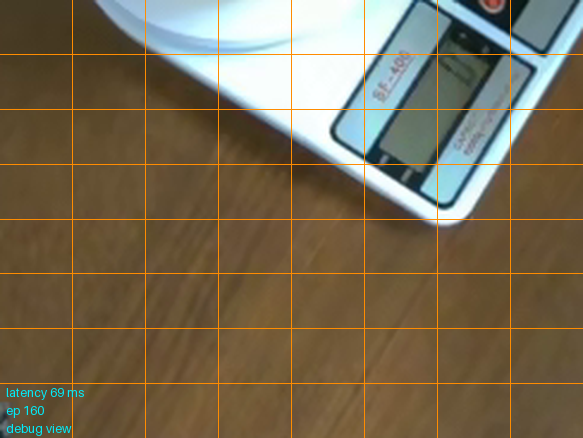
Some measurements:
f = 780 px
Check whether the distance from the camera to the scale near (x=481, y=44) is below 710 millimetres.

yes

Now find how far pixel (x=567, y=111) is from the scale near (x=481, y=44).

The estimated distance from pixel (x=567, y=111) to the scale near (x=481, y=44) is 46 millimetres.

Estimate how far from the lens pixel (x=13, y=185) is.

Looking through the camera, pixel (x=13, y=185) is about 337 millimetres away.

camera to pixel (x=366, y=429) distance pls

The image puts pixel (x=366, y=429) at a depth of 299 millimetres.

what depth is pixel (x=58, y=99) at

Judging by eye, pixel (x=58, y=99) is 341 millimetres from the camera.

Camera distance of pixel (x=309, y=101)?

Pixel (x=309, y=101) has a depth from the camera of 299 millimetres.

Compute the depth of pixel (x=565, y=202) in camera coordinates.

Pixel (x=565, y=202) sits 300 millimetres from the camera.

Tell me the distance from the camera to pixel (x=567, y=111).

Seen from the camera, pixel (x=567, y=111) lies at a depth of 306 millimetres.

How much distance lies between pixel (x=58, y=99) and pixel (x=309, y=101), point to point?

Pixel (x=309, y=101) lies at a distance from pixel (x=58, y=99) of about 113 millimetres.

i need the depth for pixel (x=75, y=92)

The camera is separated from pixel (x=75, y=92) by 340 millimetres.

